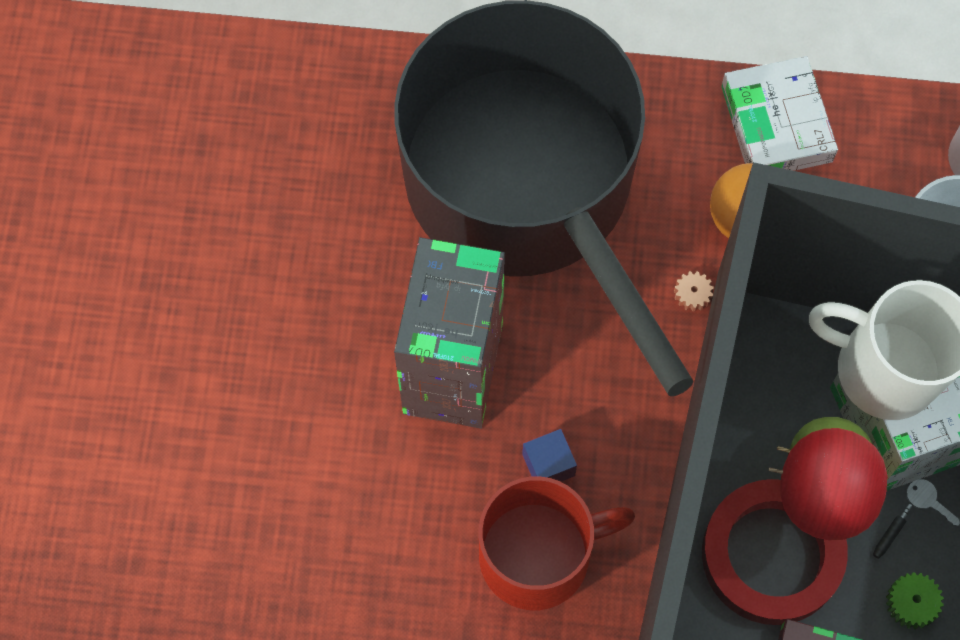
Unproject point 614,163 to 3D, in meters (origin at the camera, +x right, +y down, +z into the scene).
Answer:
(0.115, -0.133, 1.595)

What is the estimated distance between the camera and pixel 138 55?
5.370ft

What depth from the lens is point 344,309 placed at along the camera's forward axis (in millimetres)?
1556

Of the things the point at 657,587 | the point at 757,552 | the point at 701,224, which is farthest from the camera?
the point at 701,224

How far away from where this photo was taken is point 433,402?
1.477m

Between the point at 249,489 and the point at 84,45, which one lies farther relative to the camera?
the point at 84,45

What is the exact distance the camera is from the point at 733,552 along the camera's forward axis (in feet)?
4.862

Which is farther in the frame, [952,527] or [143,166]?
[143,166]

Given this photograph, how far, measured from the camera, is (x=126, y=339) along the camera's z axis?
154.8 cm

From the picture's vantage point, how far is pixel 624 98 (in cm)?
155.0

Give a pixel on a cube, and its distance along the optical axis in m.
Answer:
[550,457], 1.478 m

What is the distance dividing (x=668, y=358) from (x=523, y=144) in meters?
0.295

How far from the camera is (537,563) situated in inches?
58.21

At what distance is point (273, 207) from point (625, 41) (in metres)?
0.914

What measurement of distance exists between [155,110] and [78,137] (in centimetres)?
7.0

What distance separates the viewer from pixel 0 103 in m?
1.622

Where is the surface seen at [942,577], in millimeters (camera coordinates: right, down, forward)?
(364, 203, 1474)

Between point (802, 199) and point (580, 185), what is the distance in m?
0.271
